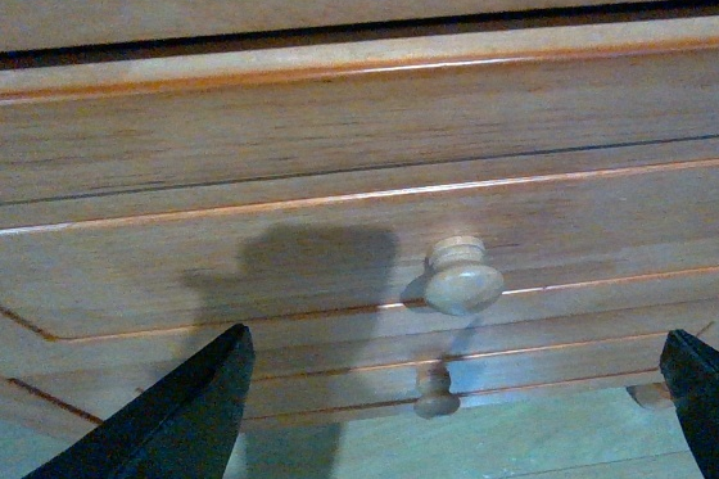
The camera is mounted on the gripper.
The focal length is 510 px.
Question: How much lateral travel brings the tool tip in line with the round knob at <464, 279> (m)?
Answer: right: 0.005

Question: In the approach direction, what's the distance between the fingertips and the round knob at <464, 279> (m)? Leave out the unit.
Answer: 0.028

